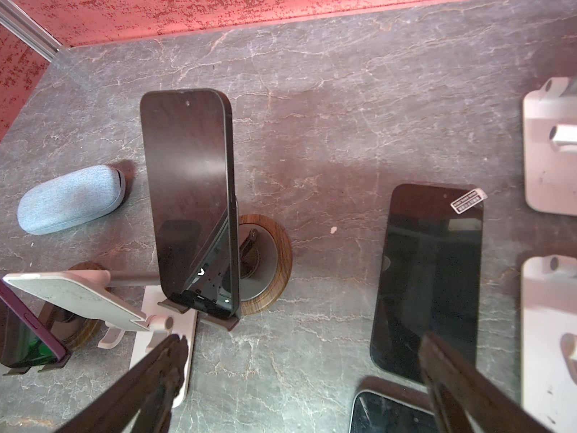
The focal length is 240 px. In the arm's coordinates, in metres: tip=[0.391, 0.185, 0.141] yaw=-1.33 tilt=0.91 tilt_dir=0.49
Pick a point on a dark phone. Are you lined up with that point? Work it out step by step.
Dark phone: pixel (379, 414)
Spot straight below the gripper: (340, 333)
Gap right in the picture ~ 0.025 m
Gap up in the picture ~ -0.049 m
Picture right, in the arm's axes = (cos(yaw), sin(yaw)) = (cos(-1.33), sin(-1.33)) = (0.238, -0.971)
Picture up, in the arm's axes = (-sin(yaw), cos(yaw)) = (0.971, 0.238)
Move = gap right * picture right + gap up * picture up = 0.025 * (0.238, -0.971) + (-0.049) * (0.971, 0.238) = (-0.042, -0.036) m
Target = tip + move = (0.391, 0.185) + (-0.042, -0.036) = (0.349, 0.149) m
Length of the move = sqrt((-0.042)**2 + (-0.036)**2) = 0.055 m
Lined up (within 0.02 m)? 0.055 >= 0.02, so no
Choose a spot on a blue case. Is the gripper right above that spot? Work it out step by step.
Blue case: pixel (83, 194)
Spot straight below the gripper: (340, 333)
Gap right in the picture ~ -0.304 m
Gap up in the picture ~ 0.148 m
Picture right, in the arm's axes = (cos(yaw), sin(yaw)) = (cos(-1.33), sin(-1.33)) = (0.238, -0.971)
Picture up, in the arm's axes = (-sin(yaw), cos(yaw)) = (0.971, 0.238)
Move = gap right * picture right + gap up * picture up = -0.304 * (0.238, -0.971) + 0.148 * (0.971, 0.238) = (0.071, 0.330) m
Target = tip + move = (0.391, 0.185) + (0.071, 0.330) = (0.462, 0.515) m
Length of the move = sqrt(0.071**2 + 0.330**2) = 0.338 m
Lined up (within 0.02 m)? 0.338 >= 0.02, so no
